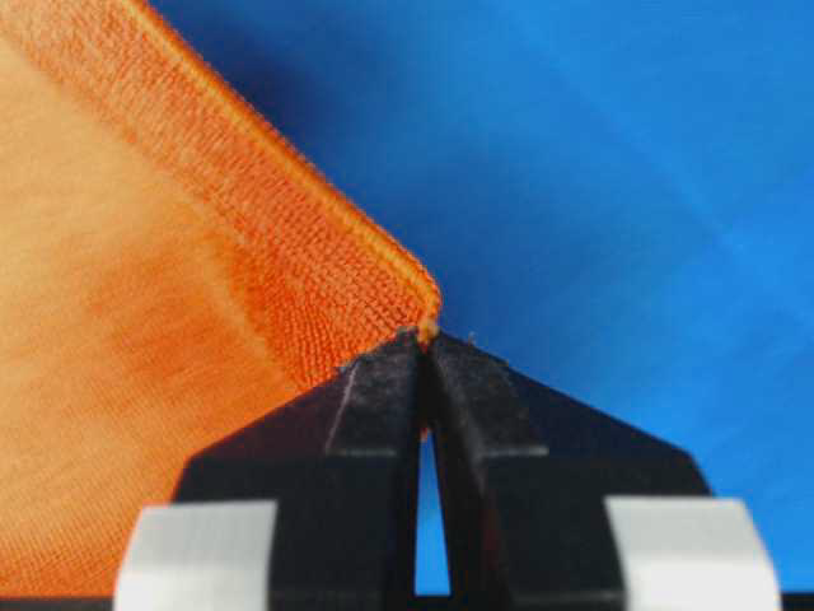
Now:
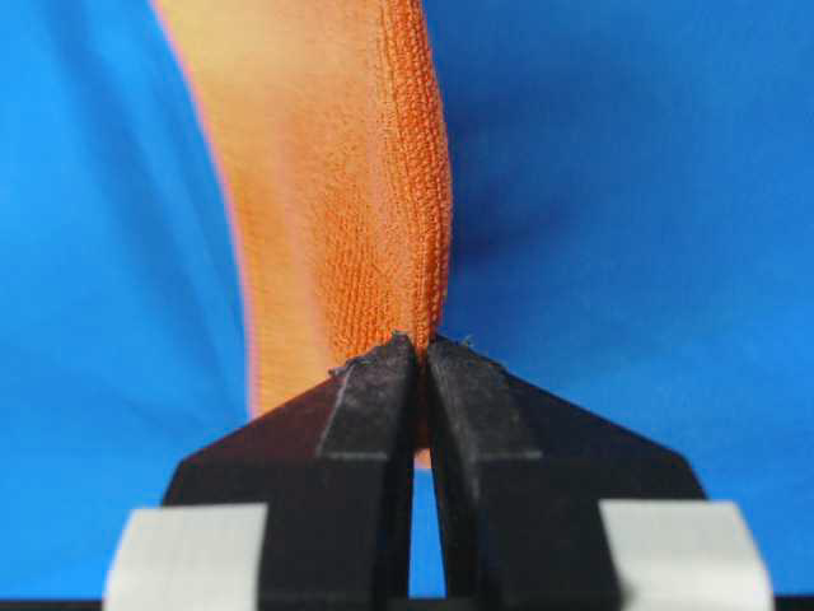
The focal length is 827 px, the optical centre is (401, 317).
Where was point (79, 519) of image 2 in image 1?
out of view
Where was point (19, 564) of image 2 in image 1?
out of view
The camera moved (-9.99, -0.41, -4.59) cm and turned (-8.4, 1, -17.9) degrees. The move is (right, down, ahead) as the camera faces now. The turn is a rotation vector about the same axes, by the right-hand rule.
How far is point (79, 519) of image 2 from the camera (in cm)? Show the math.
Same point in image 1: out of view, so can't triangulate
Estimated depth ≈ 29.9 cm
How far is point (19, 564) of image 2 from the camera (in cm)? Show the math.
Same point in image 1: out of view, so can't triangulate
Estimated depth ≈ 30.2 cm
